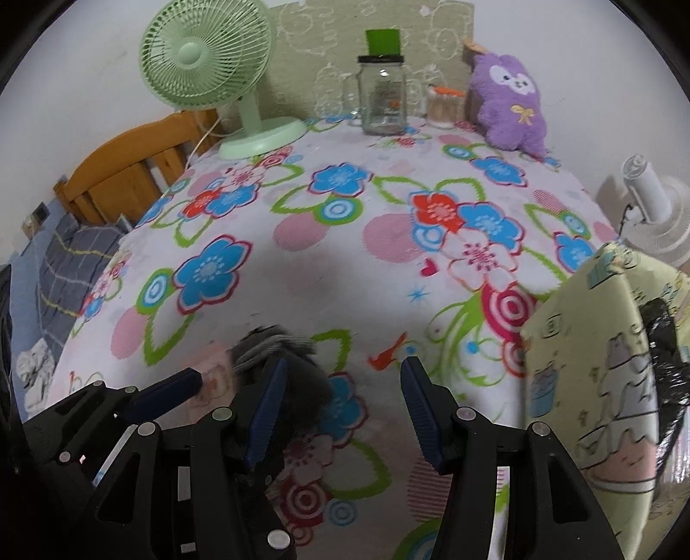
the small cup at (444,108) camera range	35.3 centimeters
estimated depth of the wooden chair at (130,172)	54.6 centimeters
the purple plush toy at (511,108) distance to camera	28.0 centimeters
depth difference (the spot at (127,260) farther than the spot at (240,290))	5.5 centimeters
distance from camera to the spot at (515,240)	20.6 centimeters
Euclidean distance the purple plush toy at (511,108) to the small cup at (444,108)	12.1 centimeters
the spot at (289,456) z-depth	12.8 centimeters
viewer distance to the spot at (312,193)	27.7 centimeters
